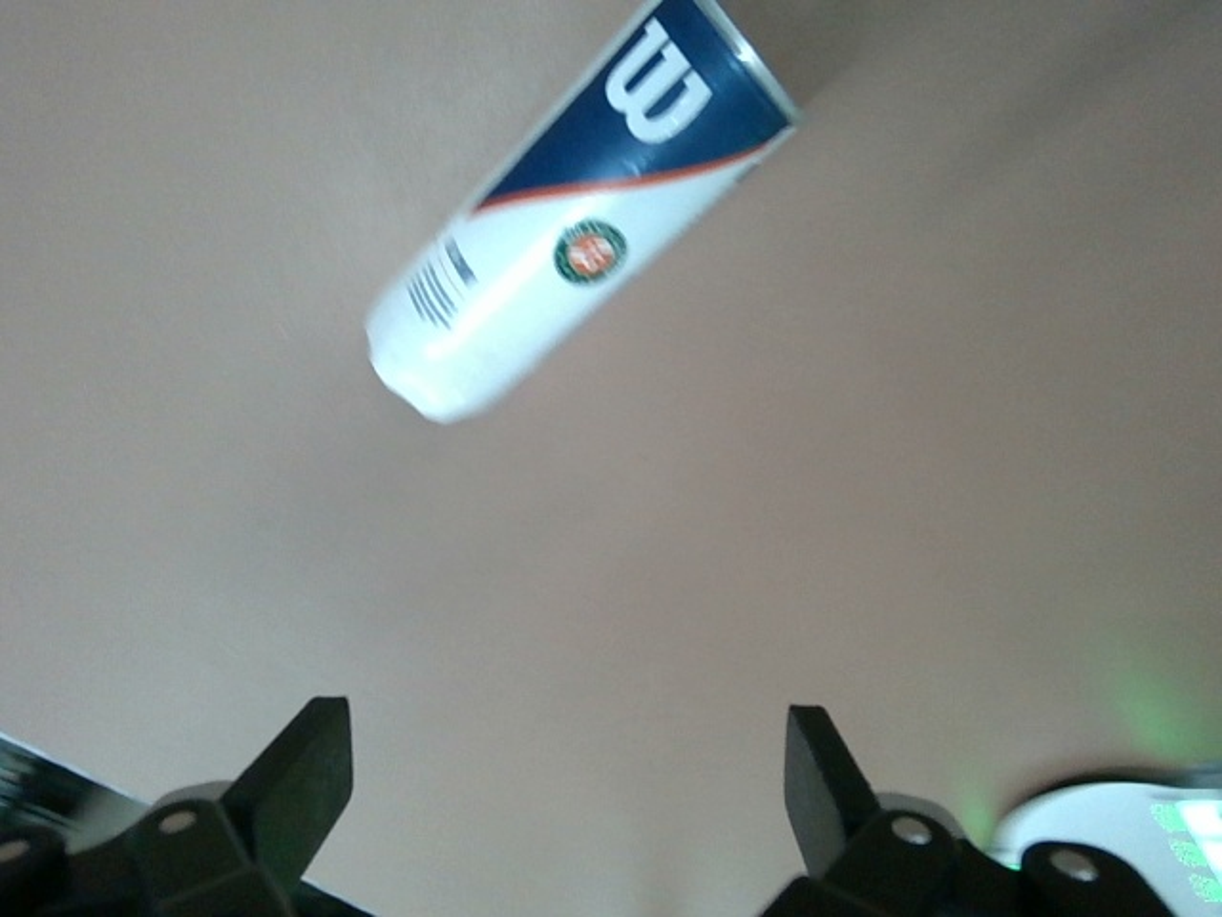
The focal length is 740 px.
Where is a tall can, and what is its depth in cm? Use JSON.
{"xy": [680, 106], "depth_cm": 26.3}
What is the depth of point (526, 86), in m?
0.33
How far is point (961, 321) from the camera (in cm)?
37.2
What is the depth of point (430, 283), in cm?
31.9
